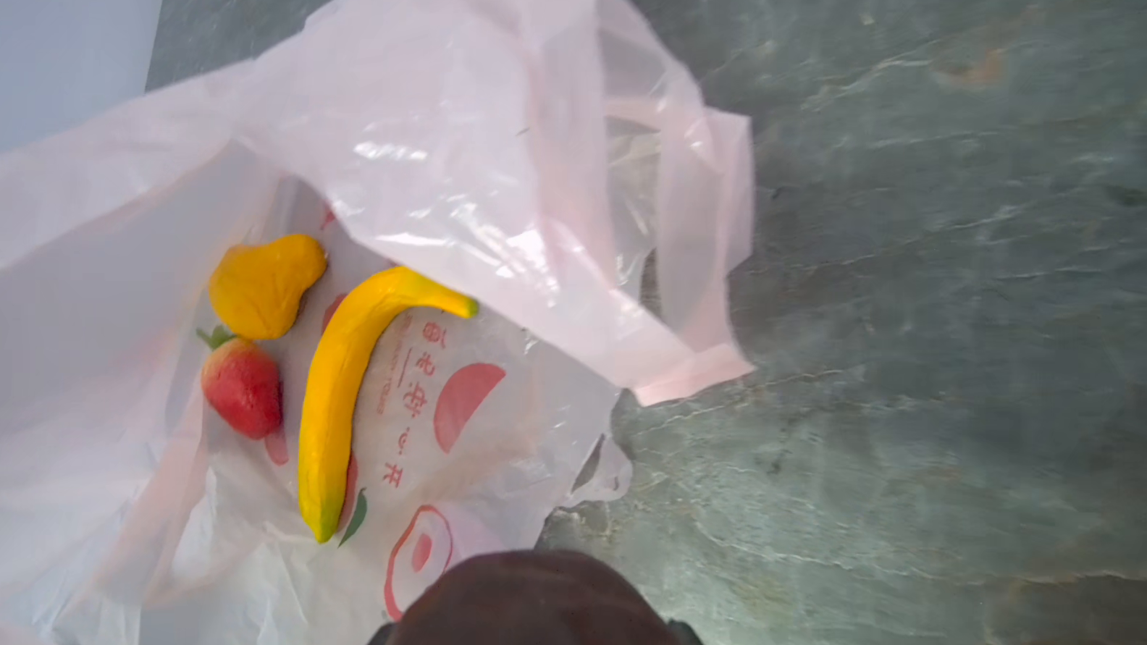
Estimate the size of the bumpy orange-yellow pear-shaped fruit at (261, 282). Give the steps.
True span ~ 7.7 cm
Edges: (233, 332), (290, 235)
Span in the image = sqrt((290 - 233)**2 + (332 - 235)**2) = 113 px
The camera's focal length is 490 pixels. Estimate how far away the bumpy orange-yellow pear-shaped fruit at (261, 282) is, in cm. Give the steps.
Depth = focal length * true span / span in the image = 490 * 7.7 / 113 = 33.4 cm
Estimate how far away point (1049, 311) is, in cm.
16.9
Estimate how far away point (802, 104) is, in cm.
21.2
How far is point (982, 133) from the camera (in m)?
0.18
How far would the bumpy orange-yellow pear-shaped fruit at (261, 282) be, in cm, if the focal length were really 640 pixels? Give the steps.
Depth = focal length * true span / span in the image = 640 * 7.7 / 113 = 43.6 cm
